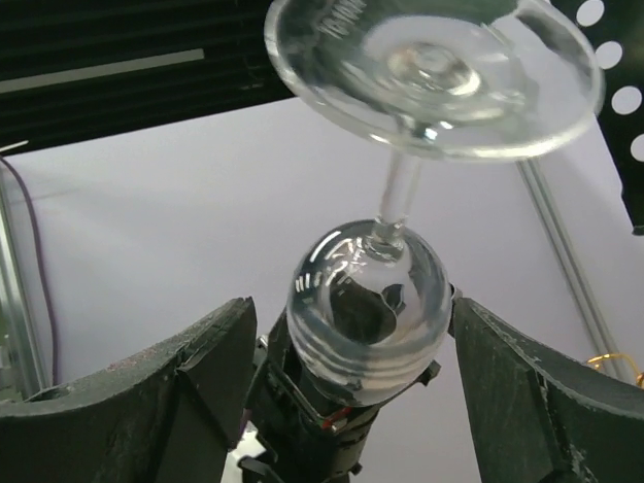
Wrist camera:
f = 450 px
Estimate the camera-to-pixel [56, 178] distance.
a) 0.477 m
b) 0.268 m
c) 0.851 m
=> c) 0.851 m
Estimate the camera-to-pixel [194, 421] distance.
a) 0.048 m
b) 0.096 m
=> b) 0.096 m
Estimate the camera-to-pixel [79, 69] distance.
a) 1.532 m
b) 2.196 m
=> b) 2.196 m
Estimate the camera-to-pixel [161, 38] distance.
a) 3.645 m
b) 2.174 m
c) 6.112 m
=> b) 2.174 m
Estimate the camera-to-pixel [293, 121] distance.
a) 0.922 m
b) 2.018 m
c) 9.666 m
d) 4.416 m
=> a) 0.922 m
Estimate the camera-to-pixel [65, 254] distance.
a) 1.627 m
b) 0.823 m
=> b) 0.823 m
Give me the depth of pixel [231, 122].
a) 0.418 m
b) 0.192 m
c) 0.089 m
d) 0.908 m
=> d) 0.908 m
